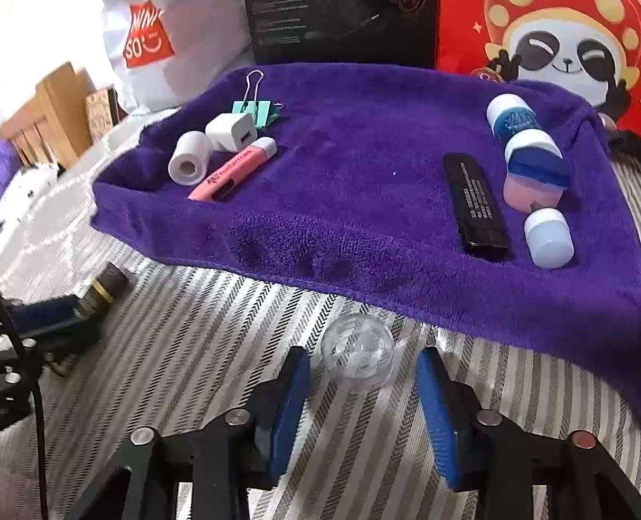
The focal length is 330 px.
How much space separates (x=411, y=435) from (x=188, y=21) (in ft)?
1.321

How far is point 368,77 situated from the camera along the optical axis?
252 millimetres

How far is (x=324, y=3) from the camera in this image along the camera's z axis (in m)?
0.251

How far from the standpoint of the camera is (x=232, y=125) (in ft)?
0.714

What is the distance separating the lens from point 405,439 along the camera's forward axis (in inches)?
4.02

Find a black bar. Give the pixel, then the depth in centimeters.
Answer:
(478, 205), 15.0 centimeters

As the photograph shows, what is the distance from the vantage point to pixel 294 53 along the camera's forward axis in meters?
0.309

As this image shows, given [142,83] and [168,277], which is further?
[142,83]

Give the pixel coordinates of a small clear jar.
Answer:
(357,345)

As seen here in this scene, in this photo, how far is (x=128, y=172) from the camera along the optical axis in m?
0.210

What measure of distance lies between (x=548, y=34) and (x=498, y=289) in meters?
0.242

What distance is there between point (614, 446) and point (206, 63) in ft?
1.546

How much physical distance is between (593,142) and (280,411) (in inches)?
9.49

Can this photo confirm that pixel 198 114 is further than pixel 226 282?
Yes

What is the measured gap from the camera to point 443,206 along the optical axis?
0.550 feet

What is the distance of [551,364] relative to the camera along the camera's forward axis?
105 mm

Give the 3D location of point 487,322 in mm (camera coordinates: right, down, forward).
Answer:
(64, 24, 112)

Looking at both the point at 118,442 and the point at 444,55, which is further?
the point at 444,55

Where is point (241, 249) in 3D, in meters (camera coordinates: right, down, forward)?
(-0.036, -0.005, 0.145)
